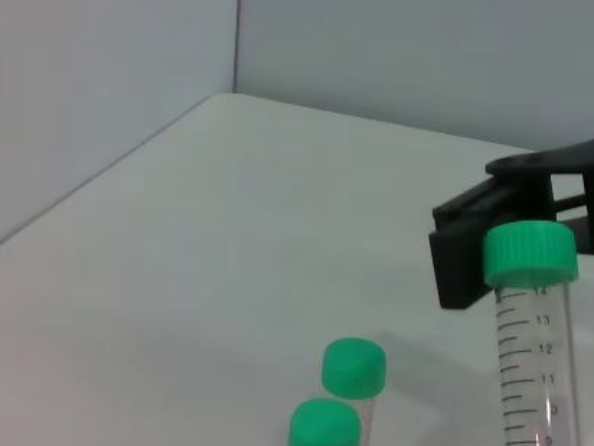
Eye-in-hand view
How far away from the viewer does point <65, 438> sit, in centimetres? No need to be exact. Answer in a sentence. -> Relative to the camera, point <65, 438> sits at a depth of 41 cm.
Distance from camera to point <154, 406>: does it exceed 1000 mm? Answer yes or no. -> no
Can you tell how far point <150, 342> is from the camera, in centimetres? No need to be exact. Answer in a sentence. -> The distance from the camera to point <150, 342> is 48 cm.
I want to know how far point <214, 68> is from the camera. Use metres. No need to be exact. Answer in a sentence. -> The range from the camera to point <214, 68> is 0.81 m.
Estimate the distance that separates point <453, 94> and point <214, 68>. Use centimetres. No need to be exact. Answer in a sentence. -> Between point <453, 94> and point <214, 68>, the distance is 22 cm.
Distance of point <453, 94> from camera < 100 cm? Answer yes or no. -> yes
